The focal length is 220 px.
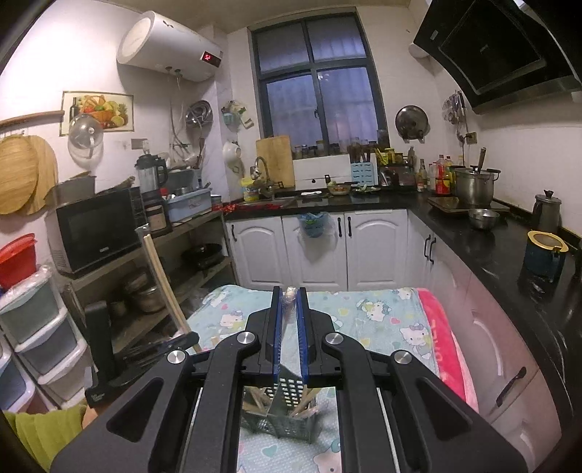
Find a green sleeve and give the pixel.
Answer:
[47,433]

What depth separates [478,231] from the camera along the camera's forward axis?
592 millimetres

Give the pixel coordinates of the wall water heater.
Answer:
(170, 47)

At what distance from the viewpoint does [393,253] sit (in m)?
1.327

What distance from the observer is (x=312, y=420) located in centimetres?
28.0

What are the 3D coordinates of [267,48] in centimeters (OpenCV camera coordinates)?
(-21.8, -195.5, 166.3)

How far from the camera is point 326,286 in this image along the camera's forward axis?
156.2 centimetres

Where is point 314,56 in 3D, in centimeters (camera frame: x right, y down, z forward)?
(24.0, -175.5, 160.8)

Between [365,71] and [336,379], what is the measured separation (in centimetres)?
225.7

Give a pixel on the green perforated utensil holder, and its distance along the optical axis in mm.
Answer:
(287, 408), 336 mm

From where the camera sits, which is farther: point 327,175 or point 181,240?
point 327,175

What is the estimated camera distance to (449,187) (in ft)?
3.897

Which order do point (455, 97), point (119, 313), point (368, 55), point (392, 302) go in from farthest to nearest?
point (368, 55)
point (455, 97)
point (119, 313)
point (392, 302)

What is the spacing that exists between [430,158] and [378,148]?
18.23 inches

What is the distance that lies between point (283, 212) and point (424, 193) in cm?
105.6

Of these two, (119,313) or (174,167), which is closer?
(119,313)

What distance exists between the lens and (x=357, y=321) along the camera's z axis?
56.9 cm

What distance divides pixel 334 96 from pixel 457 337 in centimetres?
200.5

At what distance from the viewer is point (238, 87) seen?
1727 millimetres

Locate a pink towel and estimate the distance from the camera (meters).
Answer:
[445, 349], 0.385 meters

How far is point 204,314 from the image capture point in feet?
2.274
